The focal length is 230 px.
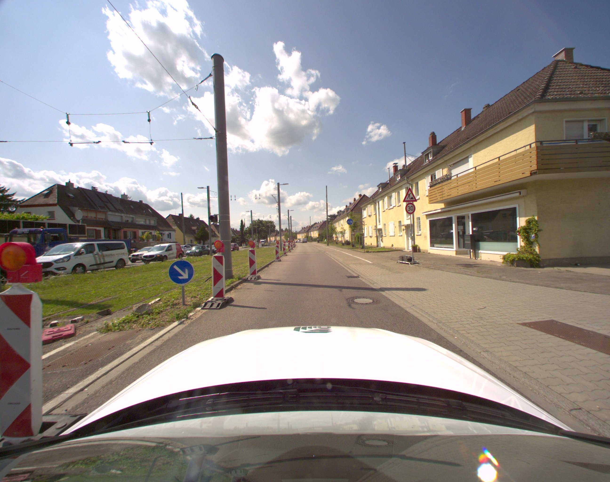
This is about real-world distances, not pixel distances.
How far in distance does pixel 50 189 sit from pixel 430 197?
4771cm

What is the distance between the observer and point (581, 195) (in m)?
9.17

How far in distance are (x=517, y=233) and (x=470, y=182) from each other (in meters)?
3.08

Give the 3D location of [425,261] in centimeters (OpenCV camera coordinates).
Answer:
(628, 118, 1231)

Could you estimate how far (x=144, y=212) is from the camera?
47.9 meters

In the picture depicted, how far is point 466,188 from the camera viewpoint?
11595 millimetres

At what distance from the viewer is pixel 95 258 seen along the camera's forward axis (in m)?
14.1

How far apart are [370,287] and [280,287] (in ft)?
9.43

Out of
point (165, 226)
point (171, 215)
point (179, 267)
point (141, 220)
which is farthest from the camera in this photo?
point (171, 215)

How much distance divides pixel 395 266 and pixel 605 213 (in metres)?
8.29

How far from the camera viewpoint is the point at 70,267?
12572mm

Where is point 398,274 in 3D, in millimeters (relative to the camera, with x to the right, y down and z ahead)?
(3463, 1336, 8882)

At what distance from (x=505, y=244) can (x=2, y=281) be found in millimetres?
20927

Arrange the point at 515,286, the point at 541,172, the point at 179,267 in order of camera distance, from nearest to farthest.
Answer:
1. the point at 179,267
2. the point at 515,286
3. the point at 541,172

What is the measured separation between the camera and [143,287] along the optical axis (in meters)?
8.66

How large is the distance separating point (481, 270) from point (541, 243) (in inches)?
106

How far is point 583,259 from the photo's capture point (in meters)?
9.12

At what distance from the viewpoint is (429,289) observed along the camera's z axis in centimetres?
633

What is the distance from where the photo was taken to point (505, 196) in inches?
399

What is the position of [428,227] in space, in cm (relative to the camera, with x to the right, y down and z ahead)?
(897, -92, 1714)

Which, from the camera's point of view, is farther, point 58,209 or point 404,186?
point 58,209

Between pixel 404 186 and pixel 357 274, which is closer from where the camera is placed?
pixel 357 274

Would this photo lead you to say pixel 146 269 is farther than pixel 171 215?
No
